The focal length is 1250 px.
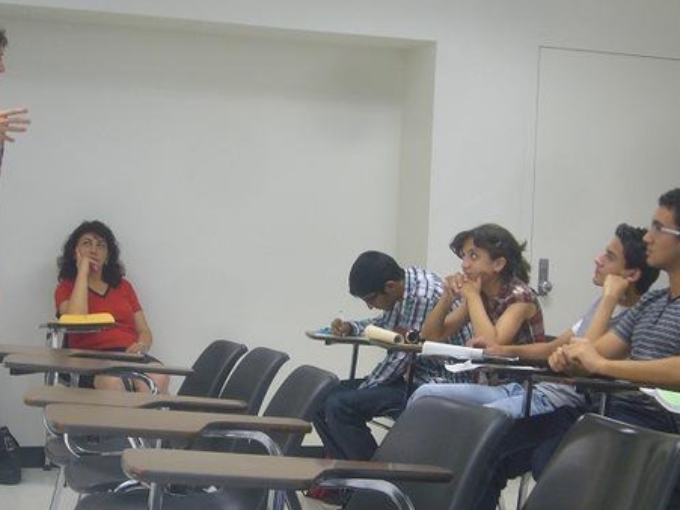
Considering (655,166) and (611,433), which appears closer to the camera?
(611,433)

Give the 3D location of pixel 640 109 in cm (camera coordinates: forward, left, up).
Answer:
(663, -159, 77)

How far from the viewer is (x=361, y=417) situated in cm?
480

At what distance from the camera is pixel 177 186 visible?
635cm

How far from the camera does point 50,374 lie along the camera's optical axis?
165 inches

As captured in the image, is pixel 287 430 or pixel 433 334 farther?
pixel 433 334

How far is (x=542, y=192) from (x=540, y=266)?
383 mm

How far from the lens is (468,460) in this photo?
2034 millimetres

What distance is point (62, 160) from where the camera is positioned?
6.17 metres

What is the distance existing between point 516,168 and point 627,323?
285 cm

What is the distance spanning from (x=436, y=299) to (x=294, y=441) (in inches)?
88.3

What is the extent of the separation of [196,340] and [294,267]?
2.07ft

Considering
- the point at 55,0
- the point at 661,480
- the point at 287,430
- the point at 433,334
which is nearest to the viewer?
the point at 661,480

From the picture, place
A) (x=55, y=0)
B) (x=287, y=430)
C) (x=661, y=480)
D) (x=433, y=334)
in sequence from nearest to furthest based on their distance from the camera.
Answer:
(x=661, y=480) → (x=287, y=430) → (x=433, y=334) → (x=55, y=0)

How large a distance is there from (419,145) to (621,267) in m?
2.34

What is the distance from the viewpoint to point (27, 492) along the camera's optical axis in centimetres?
542

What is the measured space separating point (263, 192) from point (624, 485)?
15.7ft

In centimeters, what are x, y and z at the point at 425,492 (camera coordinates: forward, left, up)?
(216, -15, -41)

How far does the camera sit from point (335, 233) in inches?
258

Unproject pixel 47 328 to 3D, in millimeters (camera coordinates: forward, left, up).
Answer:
(5953, 1393, -349)

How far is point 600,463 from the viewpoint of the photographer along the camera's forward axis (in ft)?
6.19

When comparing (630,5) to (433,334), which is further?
(630,5)

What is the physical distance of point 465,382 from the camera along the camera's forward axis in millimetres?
4453
